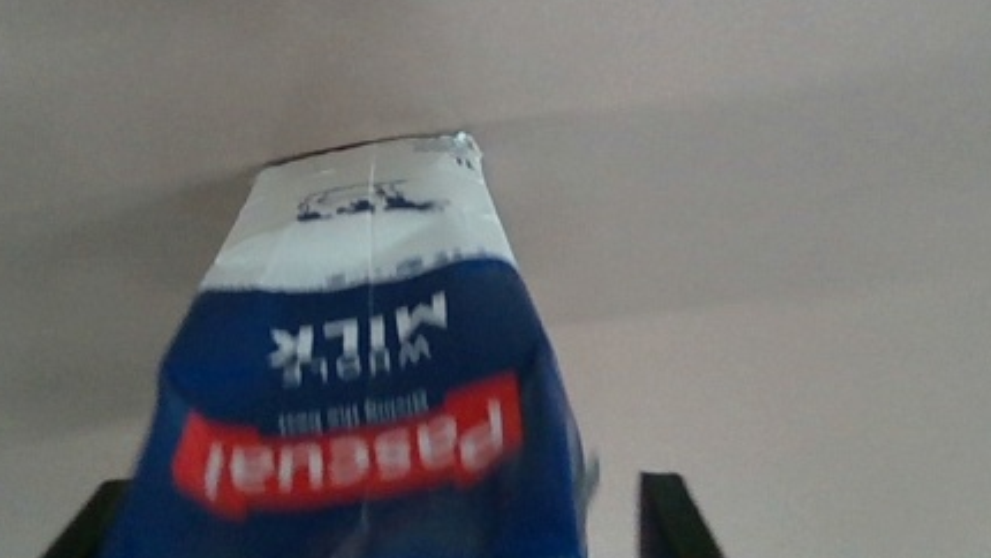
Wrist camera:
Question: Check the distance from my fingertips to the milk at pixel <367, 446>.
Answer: 23 millimeters

